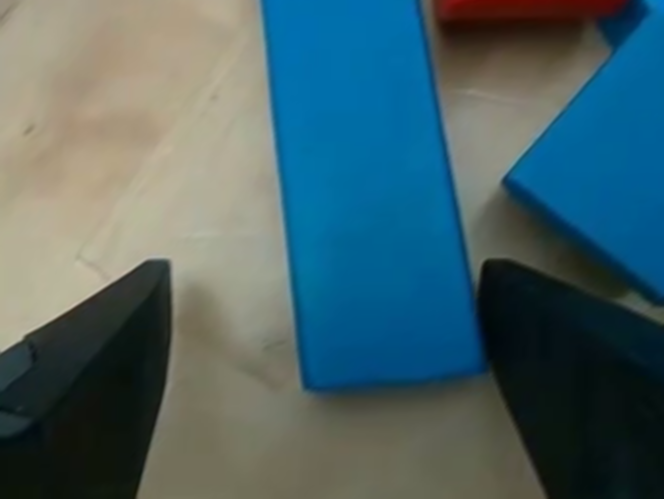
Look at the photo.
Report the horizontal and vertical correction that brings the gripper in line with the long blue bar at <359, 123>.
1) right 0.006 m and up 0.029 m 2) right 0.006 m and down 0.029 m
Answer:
1
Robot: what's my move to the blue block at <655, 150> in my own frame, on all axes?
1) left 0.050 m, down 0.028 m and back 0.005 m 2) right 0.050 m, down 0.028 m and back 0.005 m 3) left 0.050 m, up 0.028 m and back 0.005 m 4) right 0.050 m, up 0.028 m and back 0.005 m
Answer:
4
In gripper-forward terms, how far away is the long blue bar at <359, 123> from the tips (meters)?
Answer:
0.008 m
